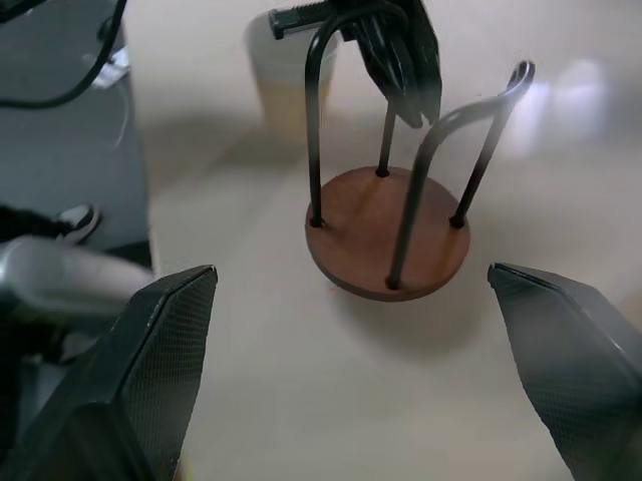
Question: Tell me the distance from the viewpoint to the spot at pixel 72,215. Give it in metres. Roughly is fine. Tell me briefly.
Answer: About 1.10 meters.

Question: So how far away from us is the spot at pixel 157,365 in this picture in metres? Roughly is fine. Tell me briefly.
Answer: Approximately 0.07 meters.

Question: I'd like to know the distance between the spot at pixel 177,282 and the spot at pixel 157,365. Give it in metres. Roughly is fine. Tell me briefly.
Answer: Around 0.02 meters, point to point.

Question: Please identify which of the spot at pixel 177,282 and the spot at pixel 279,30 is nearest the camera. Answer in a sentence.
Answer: The spot at pixel 177,282 is nearer the lens.

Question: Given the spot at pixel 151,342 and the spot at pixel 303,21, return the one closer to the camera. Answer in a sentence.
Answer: It looks like the spot at pixel 151,342 is nearer.

